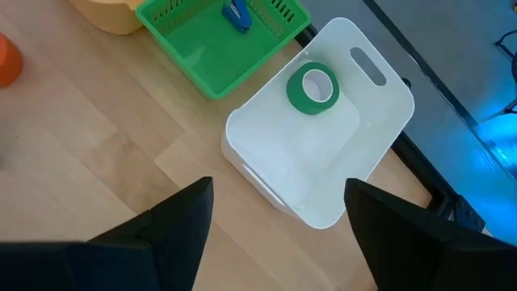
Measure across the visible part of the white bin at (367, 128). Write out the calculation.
Physical size ≈ 15.7 cm
Opposite edges: (275, 75), (371, 172)
Size in pixels = √((371 − 275)² + (172 − 75)²) = 136 px
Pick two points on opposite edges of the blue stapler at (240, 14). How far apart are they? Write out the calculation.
Physical size ≈ 2.6 cm
Opposite edges: (228, 18), (249, 12)
Size in pixels = √((249 − 228)² + (18 − 12)²) = 22 px
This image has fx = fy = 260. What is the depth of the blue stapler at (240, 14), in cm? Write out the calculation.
Depth = focal length × physical size ÷ size in pixels = 260 × 2.6 ÷ 22 = 30.7 cm
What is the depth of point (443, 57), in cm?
168.8
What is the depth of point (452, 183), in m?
1.554
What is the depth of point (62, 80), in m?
0.262
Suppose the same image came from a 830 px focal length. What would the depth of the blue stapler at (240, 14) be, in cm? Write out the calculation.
Depth = focal length × physical size ÷ size in pixels = 830 × 2.6 ÷ 22 = 98.1 cm
